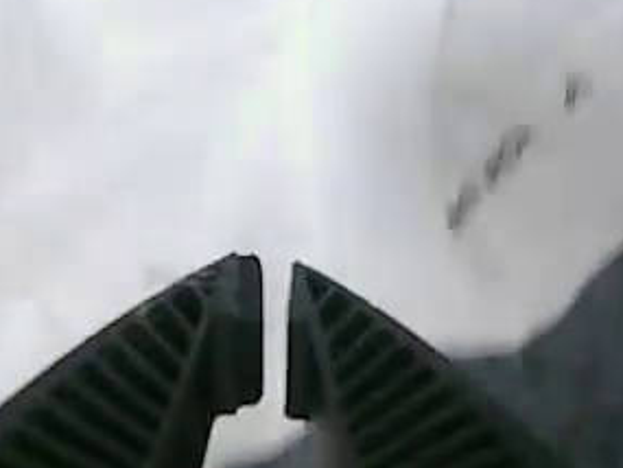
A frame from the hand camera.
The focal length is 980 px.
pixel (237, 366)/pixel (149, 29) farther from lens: pixel (149, 29)
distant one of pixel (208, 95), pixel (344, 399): pixel (208, 95)
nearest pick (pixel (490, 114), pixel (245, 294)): pixel (245, 294)
